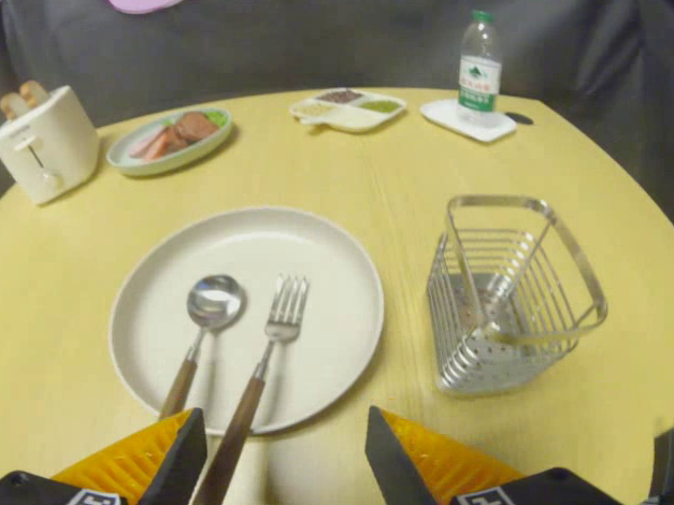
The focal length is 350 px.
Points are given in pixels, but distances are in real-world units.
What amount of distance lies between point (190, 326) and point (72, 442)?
0.485 feet

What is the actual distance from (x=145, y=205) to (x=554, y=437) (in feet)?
1.60

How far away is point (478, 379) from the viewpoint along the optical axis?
0.18 m

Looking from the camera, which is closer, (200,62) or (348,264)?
(348,264)

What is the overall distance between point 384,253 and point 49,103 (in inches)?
20.78

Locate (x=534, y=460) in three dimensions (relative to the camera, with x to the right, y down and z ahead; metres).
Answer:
(0.134, 0.145, 0.160)

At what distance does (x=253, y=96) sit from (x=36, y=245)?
570mm

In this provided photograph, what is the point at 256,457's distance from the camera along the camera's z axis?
0.17m

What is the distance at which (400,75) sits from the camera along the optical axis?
66.3cm

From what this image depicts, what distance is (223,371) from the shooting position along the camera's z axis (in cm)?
21.8

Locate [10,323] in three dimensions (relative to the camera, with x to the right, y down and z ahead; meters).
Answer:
(-0.353, 0.079, 0.252)

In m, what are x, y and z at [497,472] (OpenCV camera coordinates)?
(0.055, 0.078, 0.084)

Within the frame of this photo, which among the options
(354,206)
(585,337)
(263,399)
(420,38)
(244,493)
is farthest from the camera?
(420,38)

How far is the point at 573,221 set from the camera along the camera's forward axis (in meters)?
0.33

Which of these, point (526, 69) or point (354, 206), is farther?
point (526, 69)

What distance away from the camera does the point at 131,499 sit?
0.196 feet

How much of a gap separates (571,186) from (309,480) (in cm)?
47.2

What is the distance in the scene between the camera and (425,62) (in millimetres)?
632

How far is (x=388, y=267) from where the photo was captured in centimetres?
29.0

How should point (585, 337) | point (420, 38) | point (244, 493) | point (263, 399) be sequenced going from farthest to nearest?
point (420, 38) > point (585, 337) > point (263, 399) > point (244, 493)

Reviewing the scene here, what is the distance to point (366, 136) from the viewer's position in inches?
18.84

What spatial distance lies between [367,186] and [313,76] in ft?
1.51

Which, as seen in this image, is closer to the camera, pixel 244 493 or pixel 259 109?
pixel 244 493
